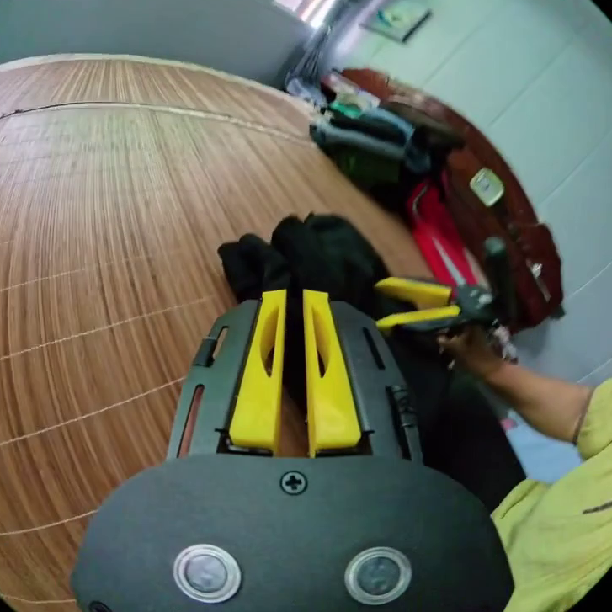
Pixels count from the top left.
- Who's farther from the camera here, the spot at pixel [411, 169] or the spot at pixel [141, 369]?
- The spot at pixel [411, 169].
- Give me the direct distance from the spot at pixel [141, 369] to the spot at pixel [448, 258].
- 1005 mm.
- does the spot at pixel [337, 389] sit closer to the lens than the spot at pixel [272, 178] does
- Yes.
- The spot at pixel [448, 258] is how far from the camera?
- 843 mm.
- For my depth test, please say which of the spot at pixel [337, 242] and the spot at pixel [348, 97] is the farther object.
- The spot at pixel [348, 97].
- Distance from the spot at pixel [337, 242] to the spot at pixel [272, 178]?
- 241 mm.
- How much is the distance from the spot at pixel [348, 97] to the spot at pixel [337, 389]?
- 1561 mm.
